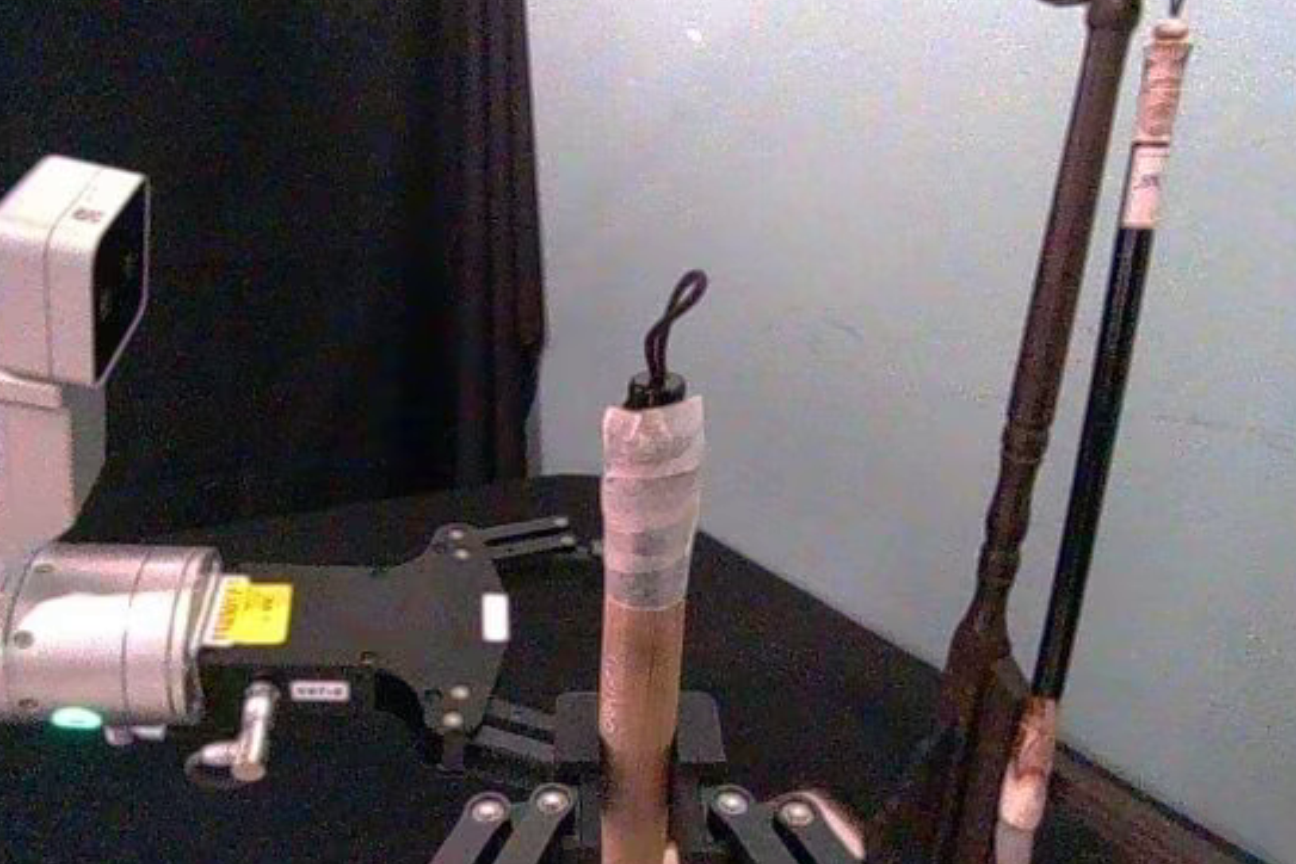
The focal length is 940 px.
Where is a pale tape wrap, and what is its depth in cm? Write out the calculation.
Pixel: (652, 445)
Edges: (602, 503), (698, 503)
Span in pixels = 698 - 602 = 96 px
Real span ≈ 1.3 cm
Distance from the camera = focal length · real span / span in pixels = 940 · 1.3 / 96 = 12.7 cm
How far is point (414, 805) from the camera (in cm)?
43.2
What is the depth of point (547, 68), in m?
0.856
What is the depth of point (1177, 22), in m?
0.223
